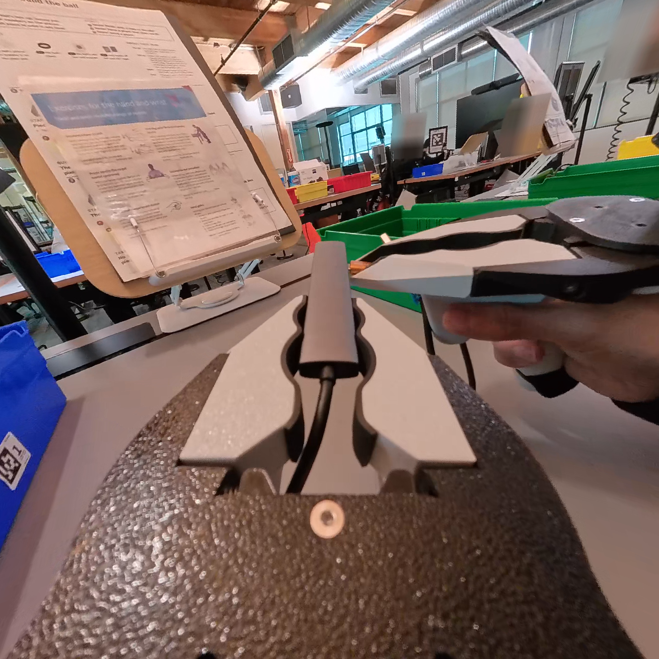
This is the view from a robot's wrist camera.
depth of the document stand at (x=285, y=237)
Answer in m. 0.503 m from the camera.
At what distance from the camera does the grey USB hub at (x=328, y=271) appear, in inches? 5.7 in from the camera.
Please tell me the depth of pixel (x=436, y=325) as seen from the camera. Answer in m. I'd estimate 0.163 m.
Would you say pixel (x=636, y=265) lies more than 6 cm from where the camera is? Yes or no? yes
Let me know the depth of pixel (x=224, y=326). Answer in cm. 45.1 cm.
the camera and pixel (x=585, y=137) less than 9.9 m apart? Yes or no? yes
